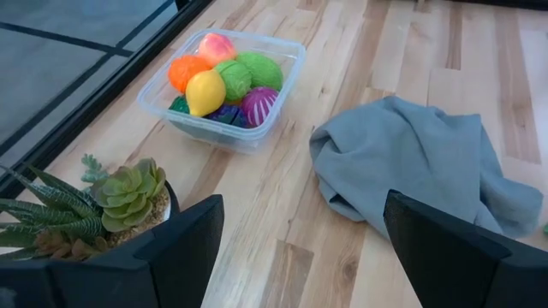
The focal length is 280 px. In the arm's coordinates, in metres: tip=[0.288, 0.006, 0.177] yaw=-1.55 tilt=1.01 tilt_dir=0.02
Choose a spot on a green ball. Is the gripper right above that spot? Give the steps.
Green ball: at (267, 76)
Going straight down, the gripper lands at: (289, 300)
Offset right in the image ≈ -0.023 m
Offset up in the image ≈ 0.258 m
Image right, in the arm's axes = (cos(yaw), sin(yaw)) = (cos(-1.55), sin(-1.55)) = (0.021, -1.000)
Image up, in the arm's axes = (-sin(yaw), cos(yaw)) = (1.000, 0.021)
Move = offset right × image right + offset up × image up = -0.023 × (0.021, -1.000) + 0.258 × (1.000, 0.021) = (0.258, 0.028) m
New position = tip + move = (0.288, 0.006) + (0.258, 0.028) = (0.546, 0.034) m
Distance to move = √(0.258² + 0.028²) = 0.260 m
Lined up (within 0.02 m)? 0.260 ≥ 0.02, so no
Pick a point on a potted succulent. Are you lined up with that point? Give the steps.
Potted succulent: at (69, 229)
Going straight down, the gripper lands at: (289, 300)
Offset right in the image ≈ -0.160 m
Offset up in the image ≈ 0.028 m
Image right, in the arm's axes = (cos(yaw), sin(yaw)) = (cos(-1.55), sin(-1.55)) = (0.021, -1.000)
Image up, in the arm's axes = (-sin(yaw), cos(yaw)) = (1.000, 0.021)
Move = offset right × image right + offset up × image up = -0.160 × (0.021, -1.000) + 0.028 × (1.000, 0.021) = (0.025, 0.161) m
New position = tip + move = (0.288, 0.006) + (0.025, 0.161) = (0.313, 0.167) m
Distance to move = √(0.025² + 0.161²) = 0.163 m
Lined up (within 0.02 m)? 0.163 ≥ 0.02, so no
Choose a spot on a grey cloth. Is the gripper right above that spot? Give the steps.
Grey cloth: at (392, 145)
Going straight down, the gripper lands at: (289, 300)
Offset right in the image ≈ 0.113 m
Offset up in the image ≈ 0.140 m
Image right, in the arm's axes = (cos(yaw), sin(yaw)) = (cos(-1.55), sin(-1.55)) = (0.021, -1.000)
Image up, in the arm's axes = (-sin(yaw), cos(yaw)) = (1.000, 0.021)
Move = offset right × image right + offset up × image up = 0.113 × (0.021, -1.000) + 0.140 × (1.000, 0.021) = (0.142, -0.110) m
New position = tip + move = (0.288, 0.006) + (0.142, -0.110) = (0.430, -0.104) m
Distance to move = √(0.142² + (-0.110)²) = 0.180 m
Lined up (within 0.02 m)? 0.180 ≥ 0.02, so no
